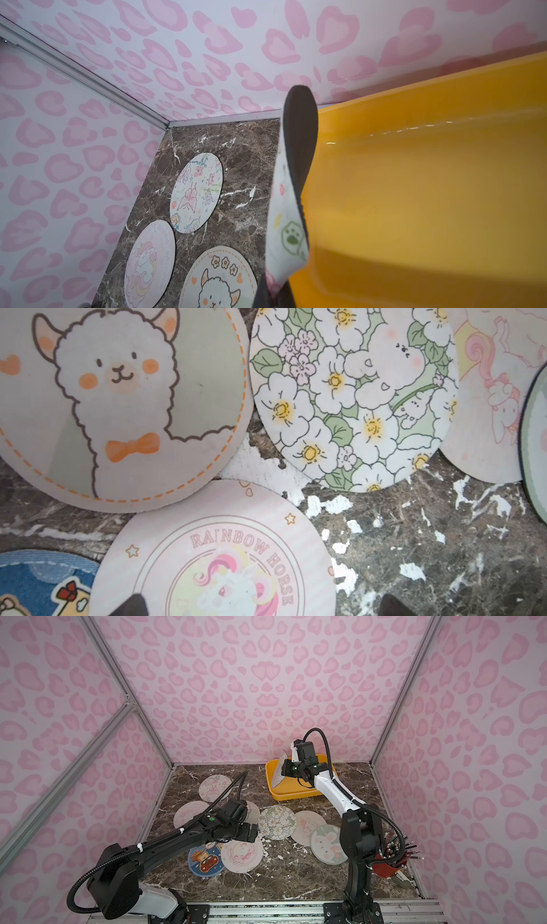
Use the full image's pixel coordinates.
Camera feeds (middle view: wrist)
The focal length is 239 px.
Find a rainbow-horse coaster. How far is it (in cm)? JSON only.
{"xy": [223, 550], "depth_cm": 17.7}
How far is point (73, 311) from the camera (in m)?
0.156
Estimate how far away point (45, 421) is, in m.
0.155
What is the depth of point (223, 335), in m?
0.173
